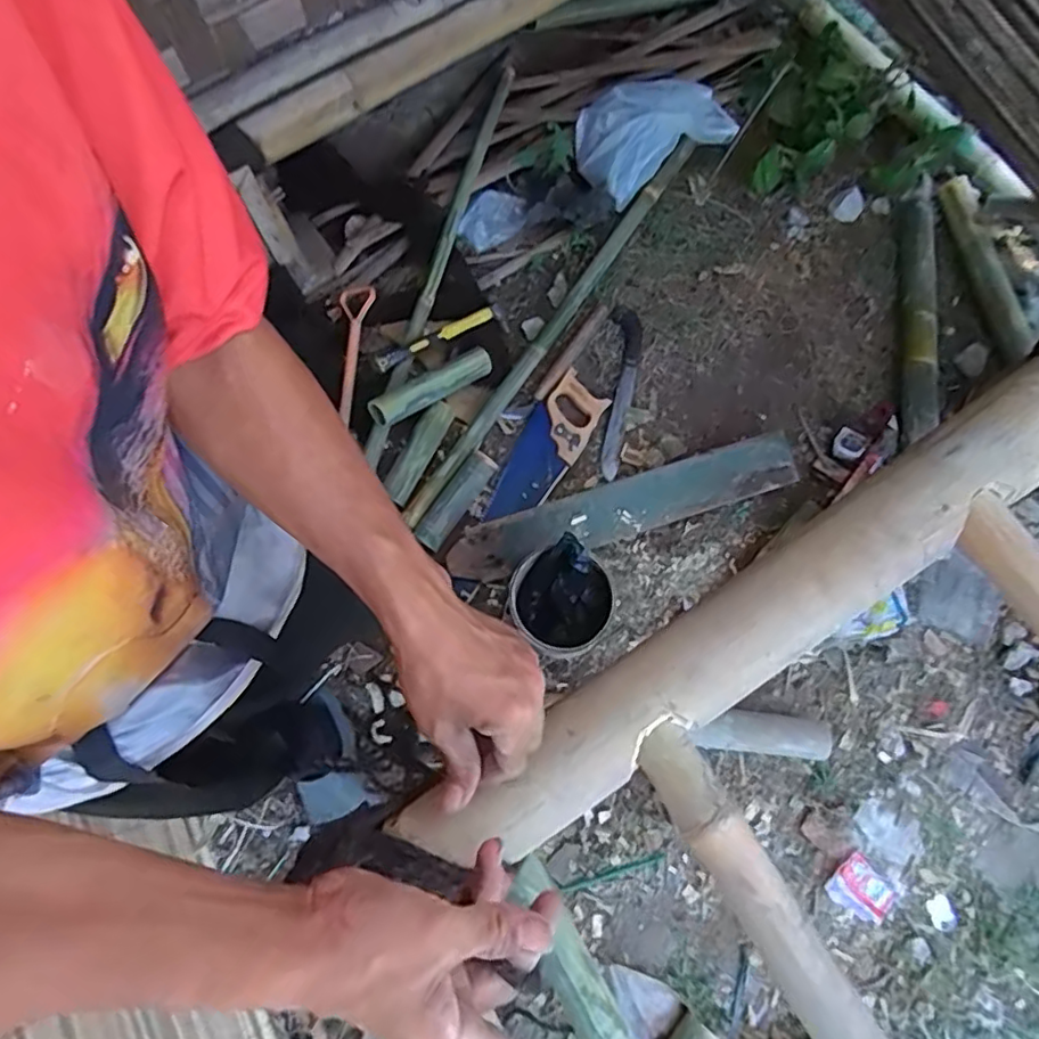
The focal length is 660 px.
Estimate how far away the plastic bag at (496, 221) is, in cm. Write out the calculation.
Edges: (460, 222), (526, 222)
Real size ≈ 15.4 cm
Size in the image = 526 - 460 = 66 px
Distance = focal length × real size / size in the image = 660 × 15.4 / 66 = 154.0 cm
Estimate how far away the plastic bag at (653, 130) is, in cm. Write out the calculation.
Edges: (579, 172), (710, 89)
Real size ≈ 35.8 cm
Size in the image = √((710 - 579)² + (172 - 89)²) = 155 px
Distance = focal length × real size / size in the image = 660 × 35.8 / 155 = 152.4 cm
